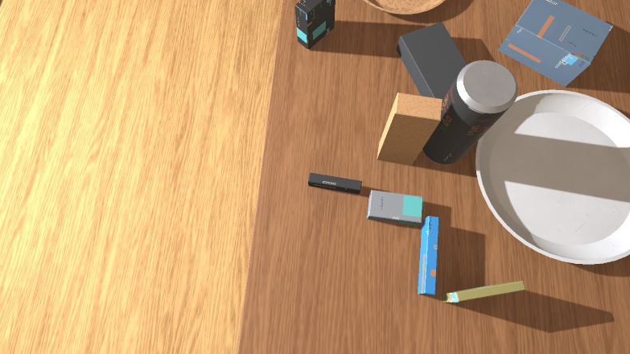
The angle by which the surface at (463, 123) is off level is 90 degrees.
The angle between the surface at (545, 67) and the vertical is 0 degrees.
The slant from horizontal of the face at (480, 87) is 0 degrees.
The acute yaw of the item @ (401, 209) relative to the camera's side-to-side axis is 8 degrees.
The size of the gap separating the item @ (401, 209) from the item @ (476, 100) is 5 centimetres.
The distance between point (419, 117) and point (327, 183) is 13 centimetres.
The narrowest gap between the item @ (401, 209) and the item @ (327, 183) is 1 centimetre.
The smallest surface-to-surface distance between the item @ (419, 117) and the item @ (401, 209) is 4 centimetres.
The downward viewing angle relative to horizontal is 71 degrees.
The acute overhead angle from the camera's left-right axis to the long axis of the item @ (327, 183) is 10 degrees.
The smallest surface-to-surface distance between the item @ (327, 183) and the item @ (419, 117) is 4 centimetres.
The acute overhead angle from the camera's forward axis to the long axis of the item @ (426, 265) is 10 degrees.
